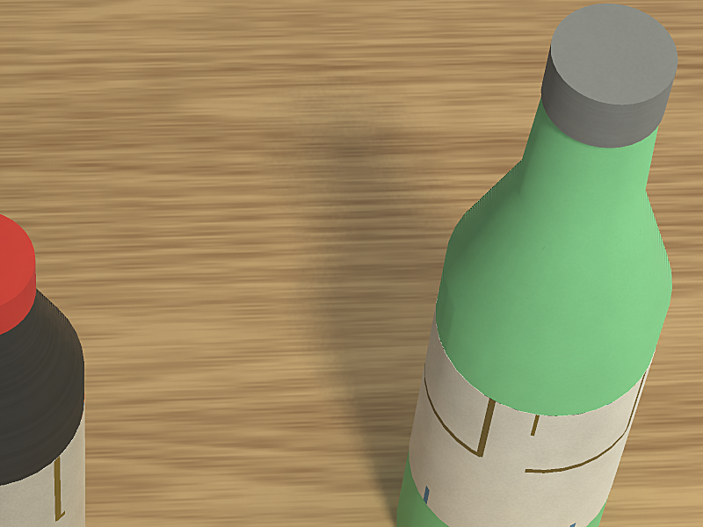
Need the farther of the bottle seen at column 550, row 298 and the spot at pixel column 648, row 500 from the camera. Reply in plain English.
Probably the spot at pixel column 648, row 500.
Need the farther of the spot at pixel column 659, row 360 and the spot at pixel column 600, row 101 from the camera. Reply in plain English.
Probably the spot at pixel column 659, row 360.
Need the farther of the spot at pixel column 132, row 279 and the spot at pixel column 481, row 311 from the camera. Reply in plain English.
Probably the spot at pixel column 132, row 279.
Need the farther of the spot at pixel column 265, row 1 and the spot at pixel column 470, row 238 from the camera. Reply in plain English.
Probably the spot at pixel column 265, row 1.
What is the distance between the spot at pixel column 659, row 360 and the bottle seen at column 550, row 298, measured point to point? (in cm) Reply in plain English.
18.9 cm
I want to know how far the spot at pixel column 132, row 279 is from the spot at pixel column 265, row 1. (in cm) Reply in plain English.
approx 12.3 cm
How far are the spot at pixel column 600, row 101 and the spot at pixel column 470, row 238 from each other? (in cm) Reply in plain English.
Roughly 8.3 cm in a straight line.
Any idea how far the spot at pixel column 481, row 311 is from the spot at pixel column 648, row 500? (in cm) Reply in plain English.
16.2 cm or so.
